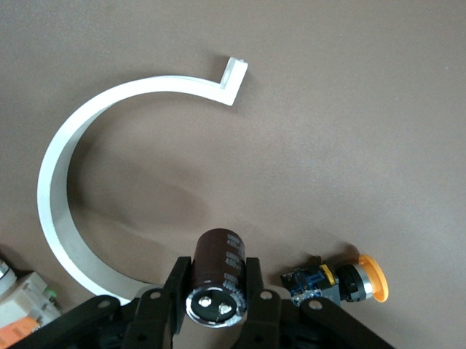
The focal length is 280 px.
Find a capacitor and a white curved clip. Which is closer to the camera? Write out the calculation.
Capacitor: pixel (215, 301), depth ≈ 12.9 cm
White curved clip: pixel (100, 279), depth ≈ 18.8 cm
Depths: 12.9 < 18.8
Closer: capacitor
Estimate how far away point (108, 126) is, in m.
0.176
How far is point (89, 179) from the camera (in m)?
0.183
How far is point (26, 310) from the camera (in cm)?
17.6
